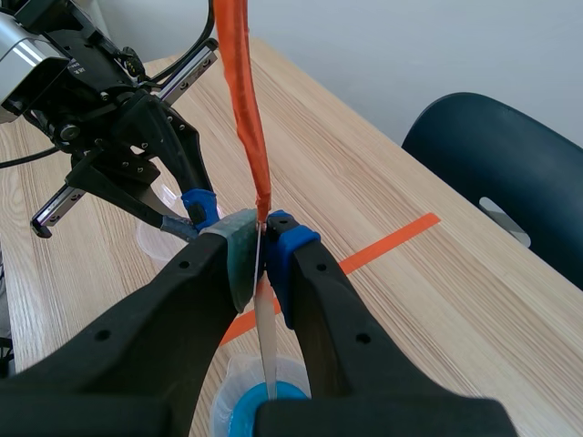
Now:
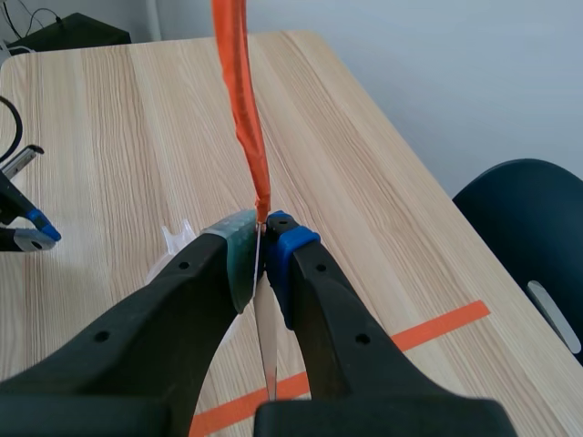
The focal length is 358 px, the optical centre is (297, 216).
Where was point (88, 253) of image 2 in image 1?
[88, 238]
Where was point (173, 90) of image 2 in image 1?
hidden
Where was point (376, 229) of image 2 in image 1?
[332, 176]
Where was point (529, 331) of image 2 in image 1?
[475, 228]
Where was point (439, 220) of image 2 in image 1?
[386, 159]
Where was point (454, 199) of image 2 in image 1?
[401, 147]
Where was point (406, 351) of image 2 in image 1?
[372, 262]
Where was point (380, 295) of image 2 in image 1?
[343, 223]
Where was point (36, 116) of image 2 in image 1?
[23, 145]
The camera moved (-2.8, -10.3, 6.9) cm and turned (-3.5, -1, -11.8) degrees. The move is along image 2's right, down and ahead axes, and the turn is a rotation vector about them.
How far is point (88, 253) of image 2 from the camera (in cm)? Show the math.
In image 1: (88, 238)
Lens distortion: small
Without the rotation = (88, 238) rotated by (3.5, 1, 11.8) degrees = (98, 174)
Shift in y = 174 - 253 = -79 px
Pixels from centre = 174 - 216 = -42 px
Depth = (focal length * move down - pixels from centre * move ahead) / shift = (358 * (-10.3) - (-42) * 6.9) / (-79) = (-3687.4 - (-289.8)) / (-79) = -3397.6 / (-79) = 43.0 cm
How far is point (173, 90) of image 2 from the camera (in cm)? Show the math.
In image 1: hidden, so can't triangulate
Depth ~ 61.0 cm
